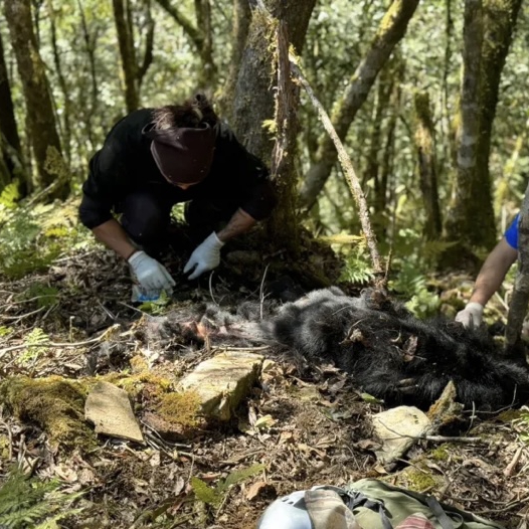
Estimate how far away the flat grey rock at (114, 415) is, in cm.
277.1
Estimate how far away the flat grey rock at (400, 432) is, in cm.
299.0
